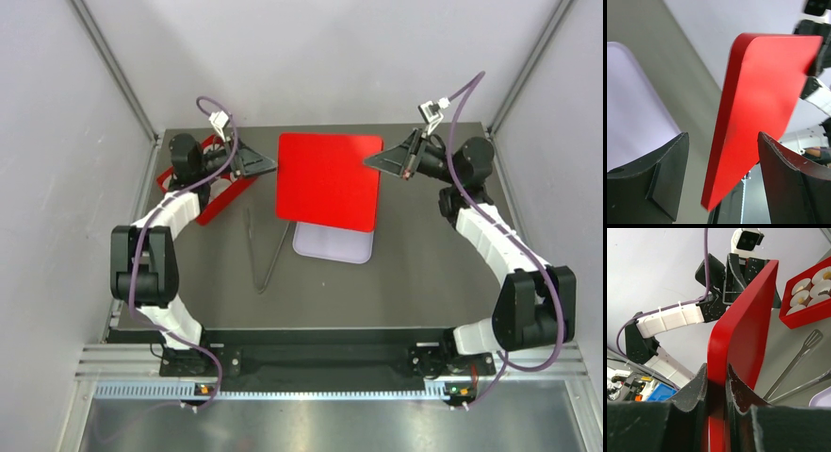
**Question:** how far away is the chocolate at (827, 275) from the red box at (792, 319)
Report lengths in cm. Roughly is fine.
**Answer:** As the crow flies, the red box at (792, 319) to the chocolate at (827, 275) is 19 cm.

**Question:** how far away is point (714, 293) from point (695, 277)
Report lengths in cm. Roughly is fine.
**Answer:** As the crow flies, point (695, 277) to point (714, 293) is 6 cm.

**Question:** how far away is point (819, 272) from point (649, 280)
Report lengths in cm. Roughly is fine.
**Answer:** As the crow flies, point (649, 280) to point (819, 272) is 66 cm.

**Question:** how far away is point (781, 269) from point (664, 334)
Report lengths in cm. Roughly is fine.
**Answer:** As the crow flies, point (664, 334) to point (781, 269) is 61 cm.

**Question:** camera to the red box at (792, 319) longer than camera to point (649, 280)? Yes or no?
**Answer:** No

